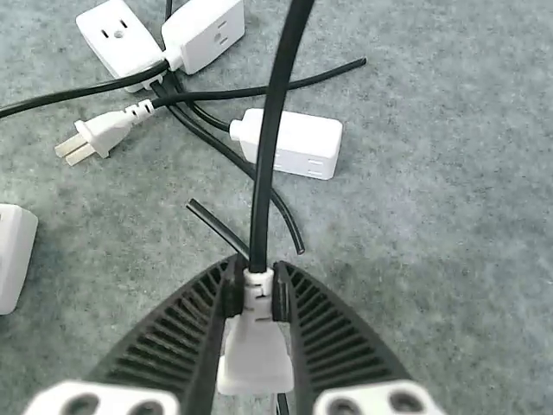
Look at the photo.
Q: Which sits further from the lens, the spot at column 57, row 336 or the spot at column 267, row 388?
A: Between the spot at column 267, row 388 and the spot at column 57, row 336, the object deeper in the scene is the spot at column 57, row 336.
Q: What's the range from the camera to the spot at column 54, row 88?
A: Measured from the camera, the spot at column 54, row 88 is 24.9 centimeters away.
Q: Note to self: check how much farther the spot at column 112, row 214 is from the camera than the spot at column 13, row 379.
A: The depth of the spot at column 112, row 214 exceeds that of the spot at column 13, row 379 by 4.1 centimeters.
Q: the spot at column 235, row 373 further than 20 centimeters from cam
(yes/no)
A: No.
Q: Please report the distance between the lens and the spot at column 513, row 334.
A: The depth of the spot at column 513, row 334 is 18.7 centimeters.
